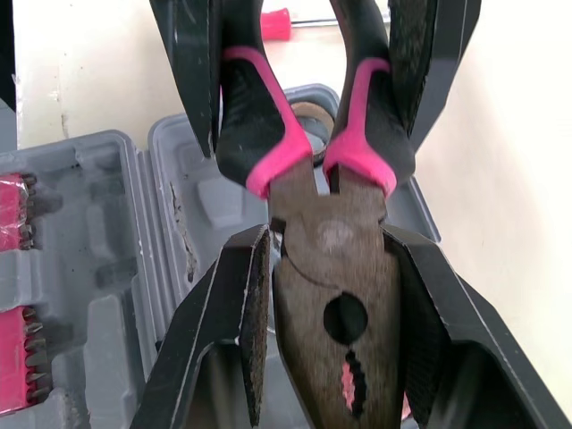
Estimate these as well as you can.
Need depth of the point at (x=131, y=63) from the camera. Approx. 23.6 cm.
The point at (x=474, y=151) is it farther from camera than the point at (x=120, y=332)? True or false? True.
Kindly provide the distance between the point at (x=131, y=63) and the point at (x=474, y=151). Approx. 23.4 cm.
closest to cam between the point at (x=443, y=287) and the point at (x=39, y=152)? The point at (x=443, y=287).
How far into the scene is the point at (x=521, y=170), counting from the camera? Approx. 22.1 cm.
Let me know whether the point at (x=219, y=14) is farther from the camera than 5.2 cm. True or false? True.
